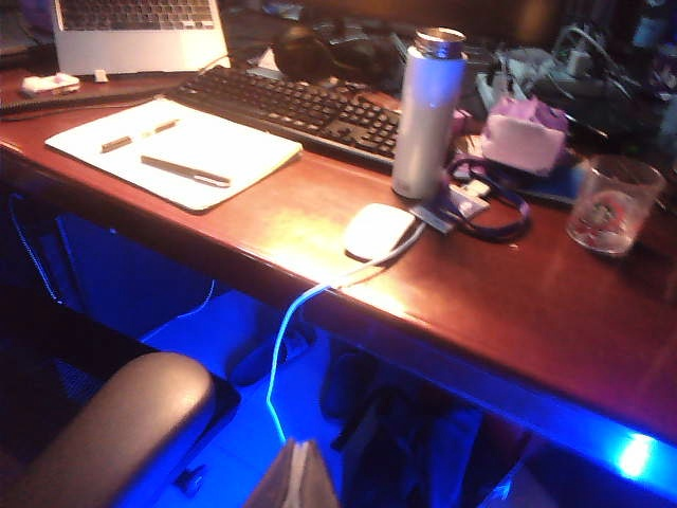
The nearer to the camera, of the notepad at (174, 147) and the mouse at (379, 230), is the mouse.
From the notepad at (174, 147) to the keyboard at (308, 107) it is 229 millimeters.
The distance between the lens and the keyboard at (308, 107) is 794 millimeters.
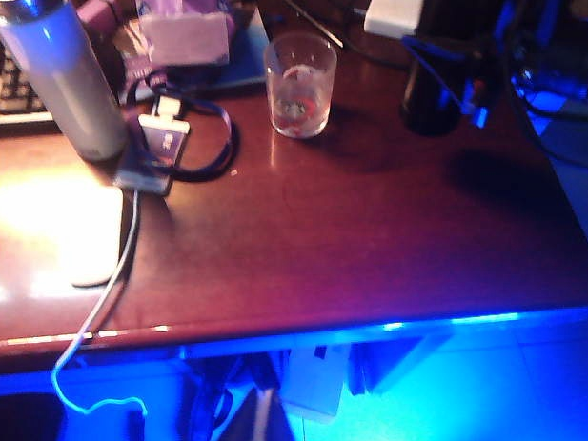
The nearer to the camera, of the spot at pixel (85, 398) and the cup at (299, 84), is the cup at (299, 84).
From the cup at (299, 84) to the thermos at (429, 91) it is 132 millimeters.
The distance between the lens and the white bottle at (64, 84) is 410 millimeters.
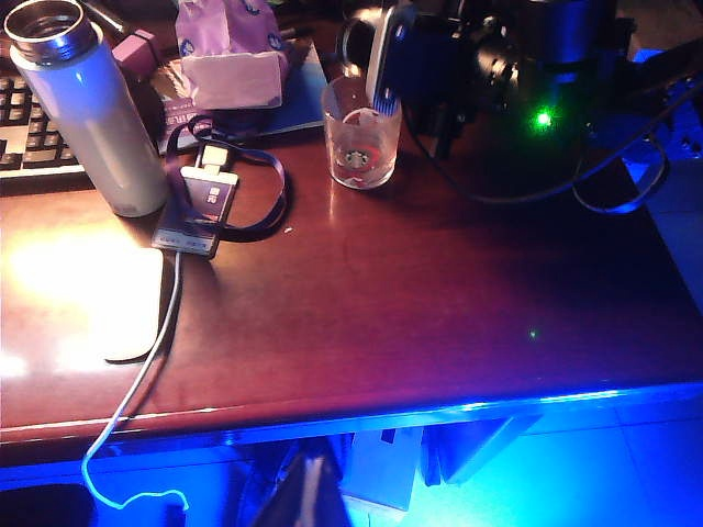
The nearer to the camera, of the spot at pixel (525, 124) and the card at (203, 203), is the spot at pixel (525, 124).
From the card at (203, 203) to the spot at pixel (138, 69) it is 217 millimeters.
The distance between the lens and the spot at pixel (664, 366) is 435 millimeters.
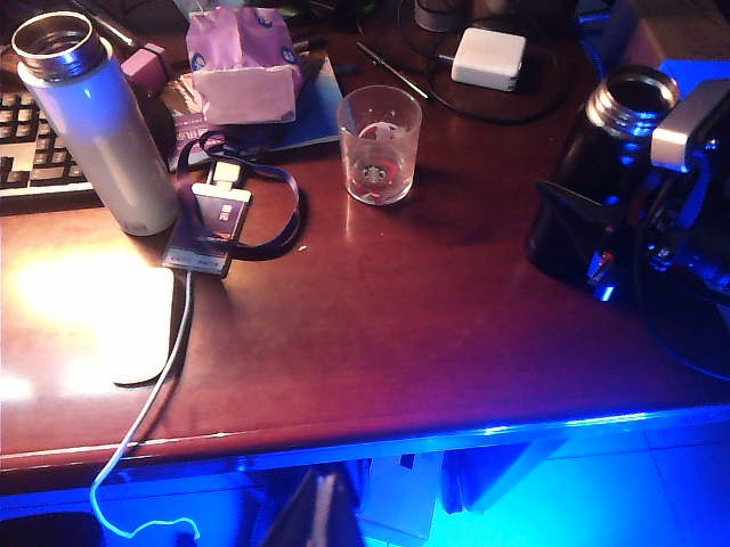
The nearer to the camera, of the table at (376, 343) and the black thermos at (593, 194), is the black thermos.
From the white bottle at (97, 127) to the black thermos at (593, 194) it is 383 millimeters.
The distance between the lens and the spot at pixel (646, 91) is 350 millimeters.
